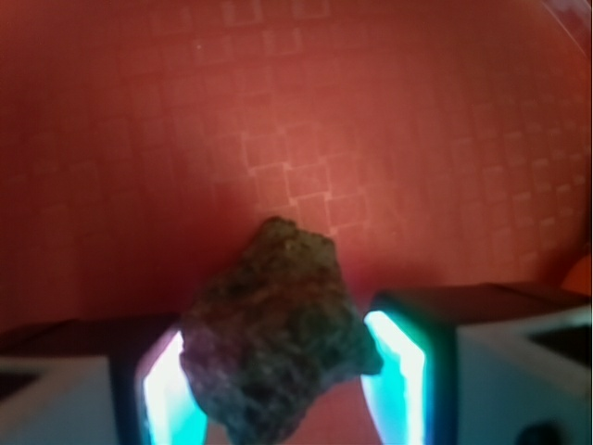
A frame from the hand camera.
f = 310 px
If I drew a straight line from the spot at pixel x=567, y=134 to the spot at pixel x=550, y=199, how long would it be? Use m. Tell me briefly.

About 0.021 m, straight-line.

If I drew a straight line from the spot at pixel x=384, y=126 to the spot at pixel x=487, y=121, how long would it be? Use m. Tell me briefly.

About 0.030 m, straight-line.

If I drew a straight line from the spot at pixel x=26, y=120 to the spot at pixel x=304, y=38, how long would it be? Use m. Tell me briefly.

About 0.067 m, straight-line.

